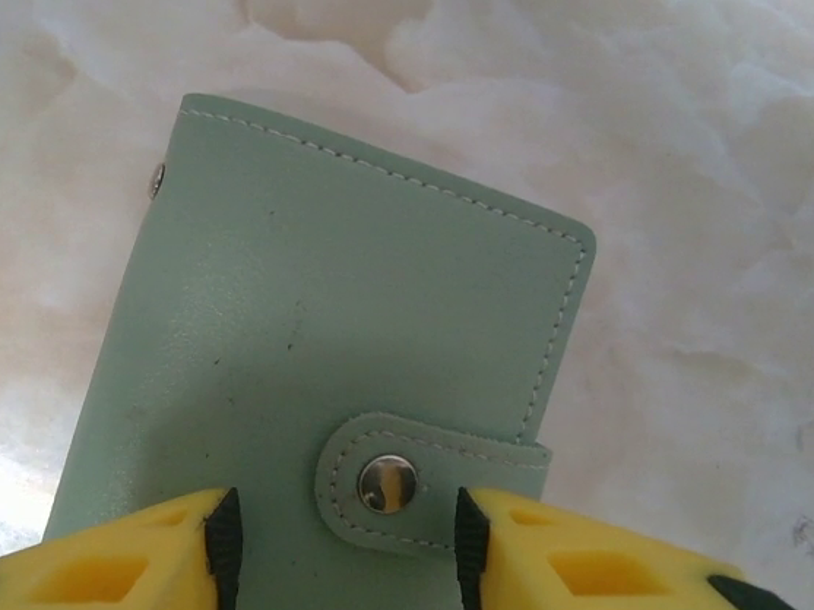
### In the wrist cam, what up/down offset separates the end effector's pointing axis from the snap in inches?
0.1 up

### Are the gripper fingertips closer than 0.57 inches to the card holder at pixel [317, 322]? Yes or no?
No

